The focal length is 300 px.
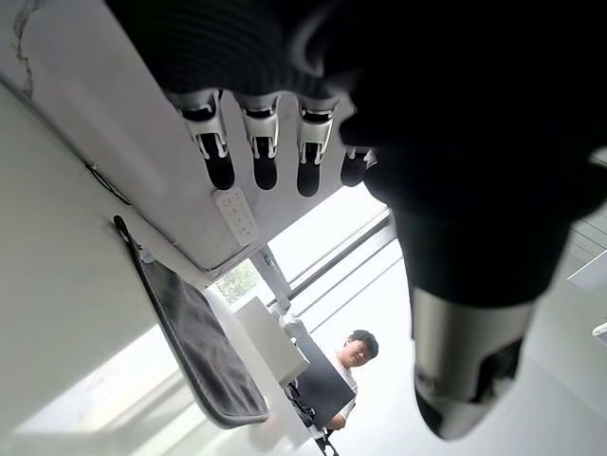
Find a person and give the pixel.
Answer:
(346,365)

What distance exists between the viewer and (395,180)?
6.1cm

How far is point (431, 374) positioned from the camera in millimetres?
71

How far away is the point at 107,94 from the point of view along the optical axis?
486 millimetres

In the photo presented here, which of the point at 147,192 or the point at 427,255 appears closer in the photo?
the point at 427,255

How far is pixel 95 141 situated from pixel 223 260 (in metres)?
0.473

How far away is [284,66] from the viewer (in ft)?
0.214

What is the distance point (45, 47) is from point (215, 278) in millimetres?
646

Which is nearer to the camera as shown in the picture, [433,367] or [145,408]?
[433,367]

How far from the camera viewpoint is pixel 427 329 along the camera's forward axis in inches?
2.68

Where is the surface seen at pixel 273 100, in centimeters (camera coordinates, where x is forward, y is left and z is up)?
(14.6, 1.7, 7.1)

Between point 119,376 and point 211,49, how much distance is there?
18.4 cm

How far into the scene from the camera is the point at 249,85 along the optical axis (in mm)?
73

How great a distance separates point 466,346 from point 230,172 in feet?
0.507

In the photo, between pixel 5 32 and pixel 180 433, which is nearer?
pixel 180 433

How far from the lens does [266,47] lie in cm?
6.2

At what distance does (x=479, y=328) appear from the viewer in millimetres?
61

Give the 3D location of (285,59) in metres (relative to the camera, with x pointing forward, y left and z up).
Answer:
(0.064, 0.005, 0.040)
